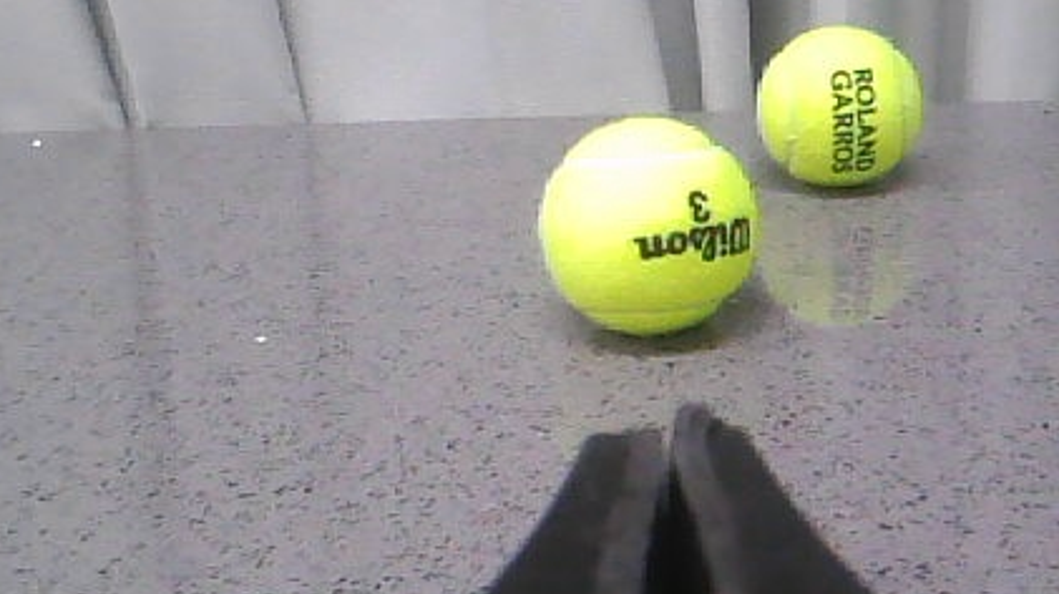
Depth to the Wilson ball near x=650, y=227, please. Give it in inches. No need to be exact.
14 inches

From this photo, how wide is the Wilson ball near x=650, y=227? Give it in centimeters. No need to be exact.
7 centimeters

